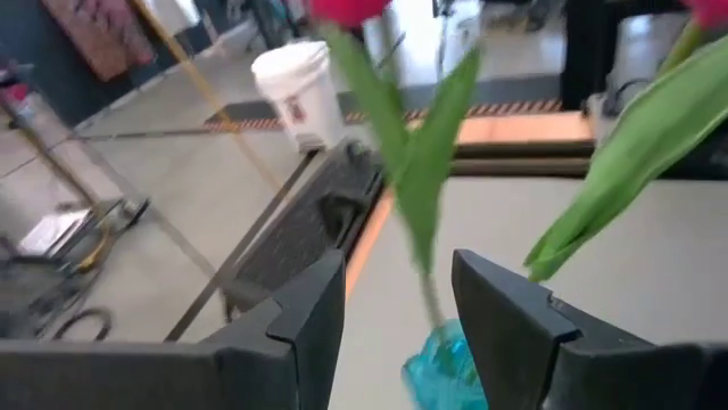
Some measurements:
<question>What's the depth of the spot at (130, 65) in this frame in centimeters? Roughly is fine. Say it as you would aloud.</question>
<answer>Four hundred fifty-four centimetres.</answer>
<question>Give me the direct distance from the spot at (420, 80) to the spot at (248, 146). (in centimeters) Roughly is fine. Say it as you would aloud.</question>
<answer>One hundred forty-four centimetres.</answer>
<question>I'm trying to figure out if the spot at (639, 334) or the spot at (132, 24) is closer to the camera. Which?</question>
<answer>The spot at (639, 334).</answer>
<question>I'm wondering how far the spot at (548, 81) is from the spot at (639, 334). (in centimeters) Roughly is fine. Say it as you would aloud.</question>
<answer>Two hundred fifty centimetres.</answer>
